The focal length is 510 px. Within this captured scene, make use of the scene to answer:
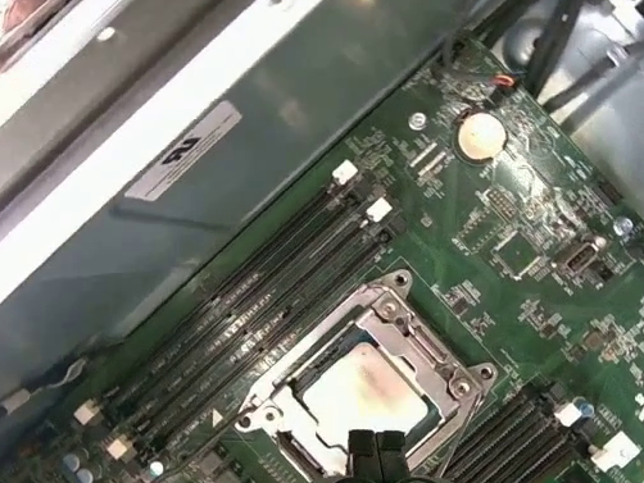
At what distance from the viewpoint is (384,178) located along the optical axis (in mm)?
223

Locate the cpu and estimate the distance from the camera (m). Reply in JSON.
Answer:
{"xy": [354, 393], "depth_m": 0.215}

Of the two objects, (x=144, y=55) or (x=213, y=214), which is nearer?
(x=144, y=55)

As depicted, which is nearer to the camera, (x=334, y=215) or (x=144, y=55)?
(x=144, y=55)

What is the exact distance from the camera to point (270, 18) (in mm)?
77

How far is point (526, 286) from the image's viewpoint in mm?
219

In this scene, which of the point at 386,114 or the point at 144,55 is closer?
the point at 144,55

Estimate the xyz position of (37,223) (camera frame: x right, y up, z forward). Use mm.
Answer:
(-43, 3, 78)

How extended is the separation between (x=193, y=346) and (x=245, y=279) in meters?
0.038

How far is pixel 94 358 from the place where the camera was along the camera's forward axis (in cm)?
22.2

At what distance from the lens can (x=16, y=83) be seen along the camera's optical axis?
25.6cm

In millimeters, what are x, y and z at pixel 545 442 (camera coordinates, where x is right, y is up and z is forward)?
(97, -87, 212)

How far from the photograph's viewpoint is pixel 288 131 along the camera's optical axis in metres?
0.164

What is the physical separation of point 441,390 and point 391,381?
0.022 metres

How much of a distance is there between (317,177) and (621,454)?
18.2 centimetres

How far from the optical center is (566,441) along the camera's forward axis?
20.9 cm

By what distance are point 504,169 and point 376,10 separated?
0.114 meters

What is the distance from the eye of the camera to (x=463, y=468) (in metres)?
0.217
